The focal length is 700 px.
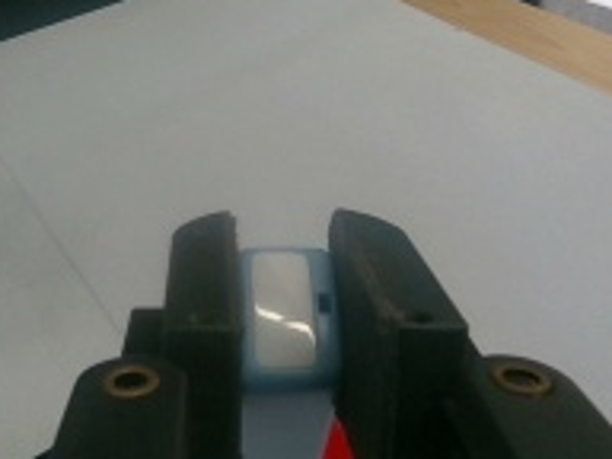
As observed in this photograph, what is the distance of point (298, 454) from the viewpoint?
9.9 cm

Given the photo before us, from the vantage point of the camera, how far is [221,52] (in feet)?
1.486

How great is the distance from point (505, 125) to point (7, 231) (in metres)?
0.264

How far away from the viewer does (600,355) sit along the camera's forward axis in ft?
0.888

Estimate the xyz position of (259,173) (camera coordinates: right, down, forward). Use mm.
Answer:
(-25, -29, 356)

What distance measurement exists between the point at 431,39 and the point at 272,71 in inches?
4.25

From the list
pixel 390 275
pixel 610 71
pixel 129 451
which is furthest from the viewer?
pixel 610 71

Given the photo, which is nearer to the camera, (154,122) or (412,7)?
(154,122)

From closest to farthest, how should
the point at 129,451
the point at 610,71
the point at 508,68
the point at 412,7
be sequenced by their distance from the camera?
1. the point at 129,451
2. the point at 508,68
3. the point at 610,71
4. the point at 412,7

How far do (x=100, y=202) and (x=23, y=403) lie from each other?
0.120 meters

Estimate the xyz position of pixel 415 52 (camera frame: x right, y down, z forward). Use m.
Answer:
(0.068, -0.112, 0.449)

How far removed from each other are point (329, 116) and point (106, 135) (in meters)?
0.127

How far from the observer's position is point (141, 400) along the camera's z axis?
0.216 feet

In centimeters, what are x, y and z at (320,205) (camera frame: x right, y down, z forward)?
(0.6, -1.1, 33.7)

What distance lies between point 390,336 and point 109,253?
0.260 meters

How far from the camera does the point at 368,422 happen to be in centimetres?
8.0

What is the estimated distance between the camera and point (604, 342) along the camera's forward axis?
0.276 metres

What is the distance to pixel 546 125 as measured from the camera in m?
0.384

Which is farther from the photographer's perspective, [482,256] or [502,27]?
[502,27]

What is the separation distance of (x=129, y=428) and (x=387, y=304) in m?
0.031

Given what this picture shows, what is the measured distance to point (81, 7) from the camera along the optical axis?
123.5 cm

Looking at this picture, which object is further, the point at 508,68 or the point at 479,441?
the point at 508,68

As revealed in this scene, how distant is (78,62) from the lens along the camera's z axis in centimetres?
44.8
